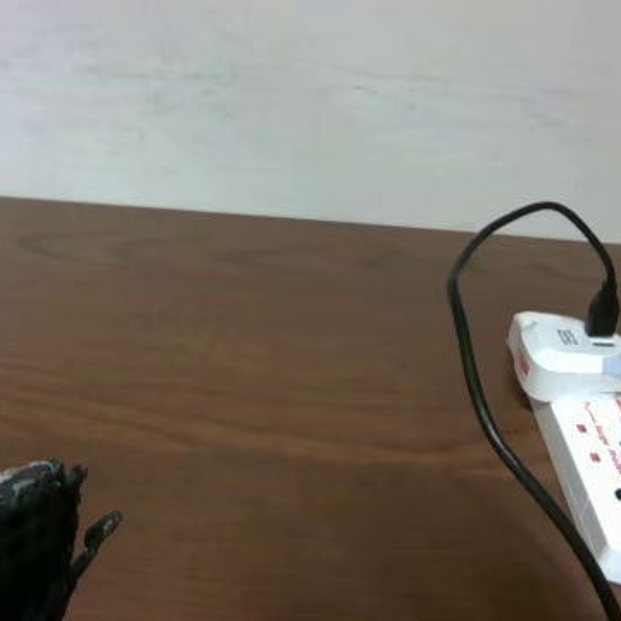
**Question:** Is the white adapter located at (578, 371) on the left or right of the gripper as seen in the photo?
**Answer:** right

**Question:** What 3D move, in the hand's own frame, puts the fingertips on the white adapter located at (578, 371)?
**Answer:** right by 5.4 inches, down by 3.9 inches, forward by 8.4 inches

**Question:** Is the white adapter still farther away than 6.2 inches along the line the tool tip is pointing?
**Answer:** yes

